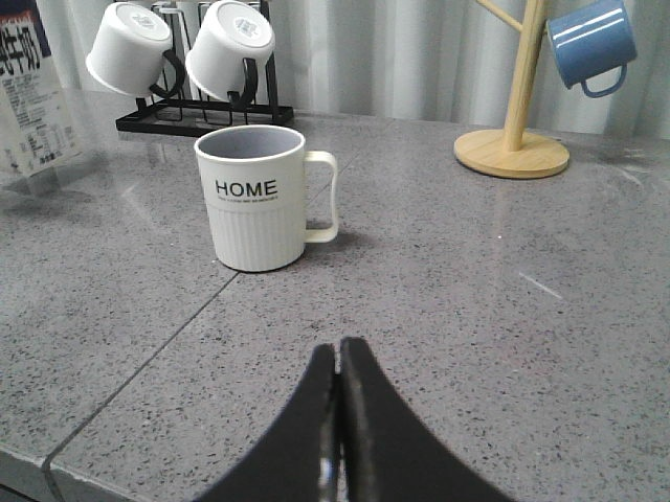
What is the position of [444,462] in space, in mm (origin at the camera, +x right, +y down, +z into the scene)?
(15, 30, 69)

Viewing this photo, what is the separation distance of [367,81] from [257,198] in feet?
1.63

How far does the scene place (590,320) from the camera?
34.9cm

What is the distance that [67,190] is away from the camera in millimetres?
555

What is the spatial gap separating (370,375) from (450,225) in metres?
0.39

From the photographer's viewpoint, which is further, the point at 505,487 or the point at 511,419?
the point at 511,419

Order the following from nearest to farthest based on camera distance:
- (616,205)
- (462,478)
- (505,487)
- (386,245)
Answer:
(462,478), (505,487), (386,245), (616,205)

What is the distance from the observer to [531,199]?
516 mm

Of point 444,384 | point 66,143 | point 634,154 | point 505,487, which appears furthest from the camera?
point 634,154

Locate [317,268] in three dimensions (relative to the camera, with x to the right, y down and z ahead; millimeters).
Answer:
(-11, 24, 412)

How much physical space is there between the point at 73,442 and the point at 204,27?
479 millimetres

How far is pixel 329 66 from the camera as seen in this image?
2.551ft

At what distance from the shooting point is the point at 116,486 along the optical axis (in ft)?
0.82

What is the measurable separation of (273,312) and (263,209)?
0.07 meters

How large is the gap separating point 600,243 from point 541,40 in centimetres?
23.2

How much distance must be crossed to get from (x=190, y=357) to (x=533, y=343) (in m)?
0.22

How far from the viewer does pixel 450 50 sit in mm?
743

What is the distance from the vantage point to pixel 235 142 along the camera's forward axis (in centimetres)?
41.4

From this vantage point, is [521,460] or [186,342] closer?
[521,460]

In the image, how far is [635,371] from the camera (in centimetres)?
30.7

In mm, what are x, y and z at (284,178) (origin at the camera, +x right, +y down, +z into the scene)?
(-34, -44, 372)

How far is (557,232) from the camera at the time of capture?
455mm

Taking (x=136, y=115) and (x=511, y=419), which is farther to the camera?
(x=136, y=115)
